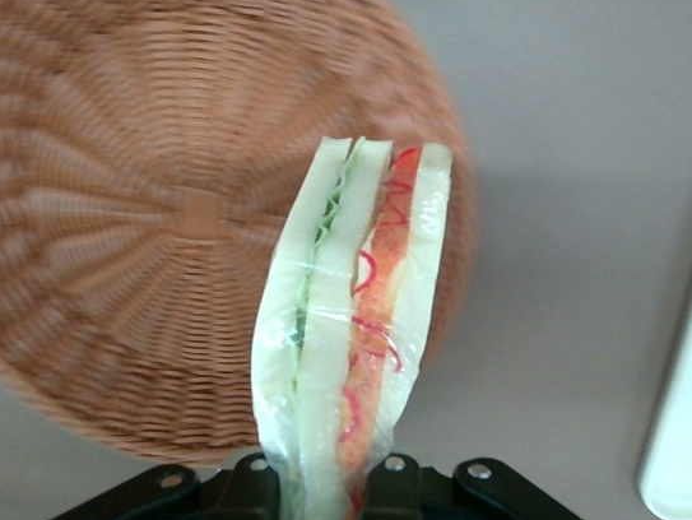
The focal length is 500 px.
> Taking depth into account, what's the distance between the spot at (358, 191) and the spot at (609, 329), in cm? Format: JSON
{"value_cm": 25.0}
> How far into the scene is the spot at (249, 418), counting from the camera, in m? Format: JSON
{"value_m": 0.306}
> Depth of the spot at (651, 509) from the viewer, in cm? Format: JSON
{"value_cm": 34.4}
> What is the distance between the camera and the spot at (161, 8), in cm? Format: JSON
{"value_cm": 26.2}
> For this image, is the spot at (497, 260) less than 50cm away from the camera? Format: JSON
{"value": true}
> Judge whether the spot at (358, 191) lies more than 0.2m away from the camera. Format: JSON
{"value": false}
